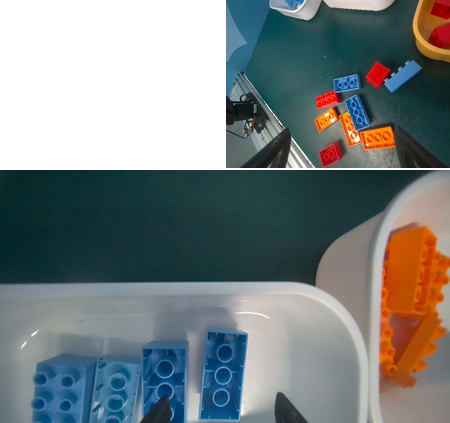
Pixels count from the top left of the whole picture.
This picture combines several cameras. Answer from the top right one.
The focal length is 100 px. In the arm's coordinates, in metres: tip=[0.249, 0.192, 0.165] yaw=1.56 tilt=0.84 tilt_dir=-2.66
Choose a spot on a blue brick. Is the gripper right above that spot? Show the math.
Blue brick: at (403, 75)
Where the gripper would land: (372, 118)
Offset right in the picture ~ 0.066 m
Offset up in the picture ~ 0.078 m
Picture right, in the arm's axes = (cos(yaw), sin(yaw)) = (cos(1.56), sin(1.56)) = (0.011, 1.000)
Picture up, in the arm's axes = (-sin(yaw), cos(yaw)) = (-1.000, 0.011)
Move = offset right * picture right + offset up * picture up = 0.066 * (0.011, 1.000) + 0.078 * (-1.000, 0.011) = (-0.077, 0.067) m
New position = tip + move = (0.249, 0.192) + (-0.077, 0.067) = (0.172, 0.259) m
Distance to move = sqrt((-0.077)**2 + 0.067**2) = 0.102 m
Lined up (within 0.02 m)? 0.102 >= 0.02, so no
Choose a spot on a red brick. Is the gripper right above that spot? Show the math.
Red brick: at (377, 75)
Where the gripper would land: (372, 118)
Offset right in the picture ~ 0.021 m
Offset up in the picture ~ 0.084 m
Picture right, in the arm's axes = (cos(yaw), sin(yaw)) = (cos(1.56), sin(1.56)) = (0.011, 1.000)
Picture up, in the arm's axes = (-sin(yaw), cos(yaw)) = (-1.000, 0.011)
Move = offset right * picture right + offset up * picture up = 0.021 * (0.011, 1.000) + 0.084 * (-1.000, 0.011) = (-0.084, 0.022) m
New position = tip + move = (0.249, 0.192) + (-0.084, 0.022) = (0.165, 0.214) m
Distance to move = sqrt((-0.084)**2 + 0.022**2) = 0.087 m
Lined up (within 0.02 m)? 0.087 >= 0.02, so no
